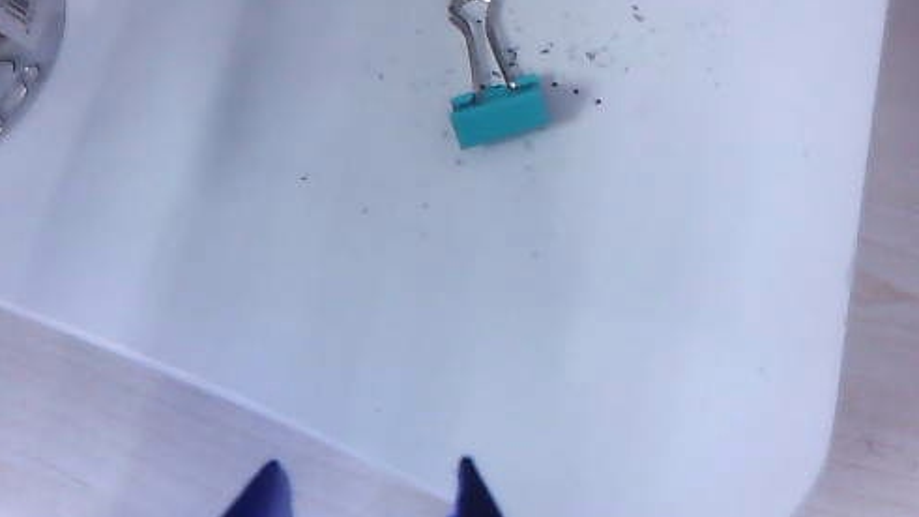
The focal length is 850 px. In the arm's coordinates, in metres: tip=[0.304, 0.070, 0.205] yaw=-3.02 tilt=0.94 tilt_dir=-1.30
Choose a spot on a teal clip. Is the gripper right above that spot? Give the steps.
Teal clip: pixel (506, 109)
Spot straight below the gripper: (522, 474)
Error right in the image ~ -0.001 m
Error up in the image ~ 0.091 m
Image right, in the arm's axes = (cos(yaw), sin(yaw)) = (cos(-3.02), sin(-3.02)) = (-0.993, -0.121)
Image up, in the arm's axes = (-sin(yaw), cos(yaw)) = (0.121, -0.993)
Move = error right * image right + error up * image up = -0.001 * (-0.993, -0.121) + 0.091 * (0.121, -0.993) = (0.012, -0.090) m
New position = tip + move = (0.304, 0.070) + (0.012, -0.090) = (0.316, -0.020) m
Length of the move = sqrt(0.012**2 + (-0.090)**2) = 0.091 m
Lined up (within 0.02 m)? 0.091 >= 0.02, so no
